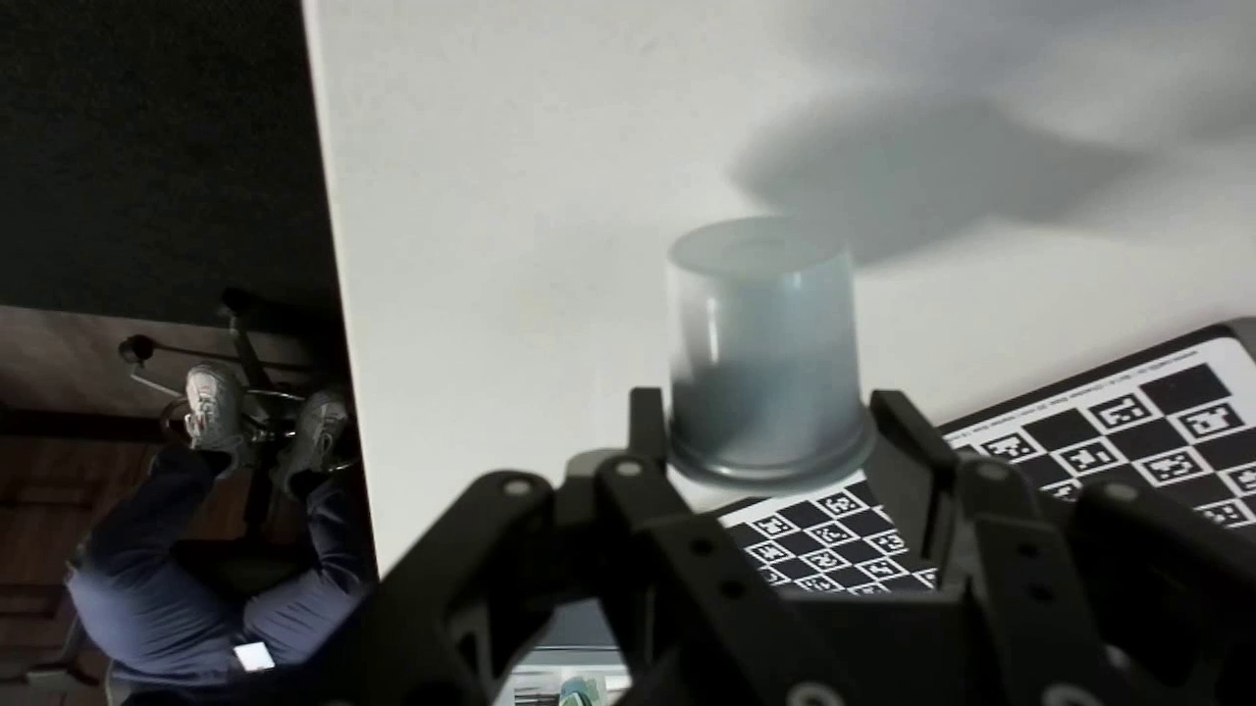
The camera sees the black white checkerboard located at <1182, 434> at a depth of 259 millimetres.
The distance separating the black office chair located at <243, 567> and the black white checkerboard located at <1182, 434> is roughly 1775 millimetres.
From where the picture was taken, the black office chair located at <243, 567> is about 1607 millimetres away.
